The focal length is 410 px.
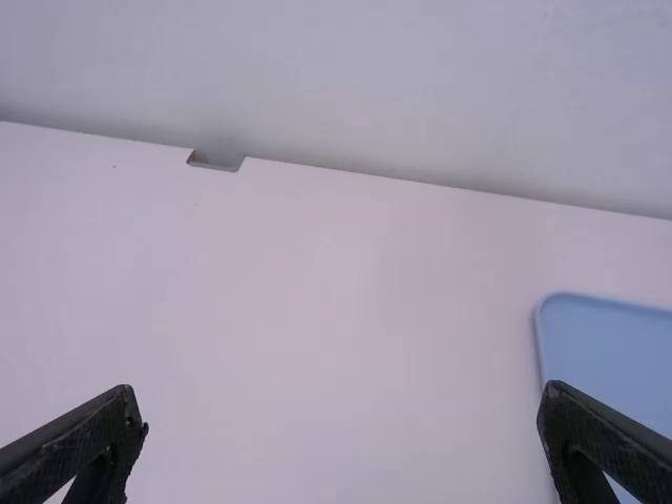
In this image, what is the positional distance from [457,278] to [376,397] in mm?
147

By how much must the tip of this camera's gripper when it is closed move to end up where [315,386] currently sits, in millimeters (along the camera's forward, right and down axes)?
(232, -18, 68)

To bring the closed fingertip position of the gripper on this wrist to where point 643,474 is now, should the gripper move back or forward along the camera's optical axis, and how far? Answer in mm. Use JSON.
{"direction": "back", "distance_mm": 32}

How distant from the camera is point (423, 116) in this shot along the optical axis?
1.477ft

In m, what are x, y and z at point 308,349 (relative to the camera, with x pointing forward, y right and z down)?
(0.347, -0.024, 0.078)

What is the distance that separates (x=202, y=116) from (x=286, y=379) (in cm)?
34.3

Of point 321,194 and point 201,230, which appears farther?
point 321,194

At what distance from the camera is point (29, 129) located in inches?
20.41

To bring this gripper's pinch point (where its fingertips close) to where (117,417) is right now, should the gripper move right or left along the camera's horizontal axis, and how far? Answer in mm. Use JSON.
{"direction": "left", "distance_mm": 47}

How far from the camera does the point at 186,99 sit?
19.16 inches

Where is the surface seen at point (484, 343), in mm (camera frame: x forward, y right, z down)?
(358, 128, 76)

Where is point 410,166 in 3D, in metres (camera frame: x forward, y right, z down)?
(0.504, 0.089, -0.111)

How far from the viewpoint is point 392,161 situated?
1.650 ft

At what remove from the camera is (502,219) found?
45.7 cm

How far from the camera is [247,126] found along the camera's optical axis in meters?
0.501

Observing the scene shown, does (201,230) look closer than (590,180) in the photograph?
Yes

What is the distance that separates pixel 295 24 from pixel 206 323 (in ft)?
0.978

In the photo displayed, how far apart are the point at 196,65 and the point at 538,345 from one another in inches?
17.62

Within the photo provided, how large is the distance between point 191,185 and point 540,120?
1.265 feet

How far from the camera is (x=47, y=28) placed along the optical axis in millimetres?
449

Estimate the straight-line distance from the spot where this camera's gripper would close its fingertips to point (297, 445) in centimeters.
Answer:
23.0

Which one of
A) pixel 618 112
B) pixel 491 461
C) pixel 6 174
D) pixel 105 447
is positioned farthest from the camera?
pixel 6 174

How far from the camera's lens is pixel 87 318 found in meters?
0.354

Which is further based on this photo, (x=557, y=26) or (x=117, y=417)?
(x=557, y=26)

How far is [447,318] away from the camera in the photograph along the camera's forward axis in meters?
0.372

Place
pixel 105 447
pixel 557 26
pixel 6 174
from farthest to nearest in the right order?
pixel 6 174
pixel 557 26
pixel 105 447

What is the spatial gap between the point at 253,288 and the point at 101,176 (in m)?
0.244
